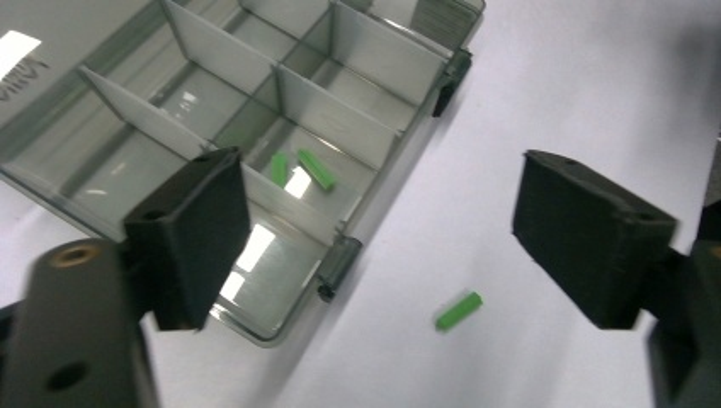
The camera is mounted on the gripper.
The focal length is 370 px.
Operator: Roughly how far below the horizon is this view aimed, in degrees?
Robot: 69
